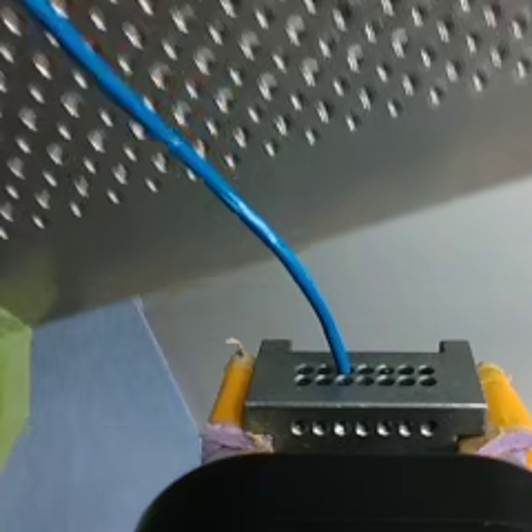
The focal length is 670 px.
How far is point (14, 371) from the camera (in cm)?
38.4
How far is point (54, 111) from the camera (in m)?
0.287
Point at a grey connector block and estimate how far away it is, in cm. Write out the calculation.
Pixel: (362, 415)
Edge pixels: (247, 395), (484, 398)
Apparent span = √((484 − 247)² + (398 − 395)²) = 237 px
Real span ≈ 4.0 cm
Depth = focal length × real span ÷ apparent span = 670 × 4.0 ÷ 237 = 11.3 cm
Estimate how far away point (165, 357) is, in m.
0.565
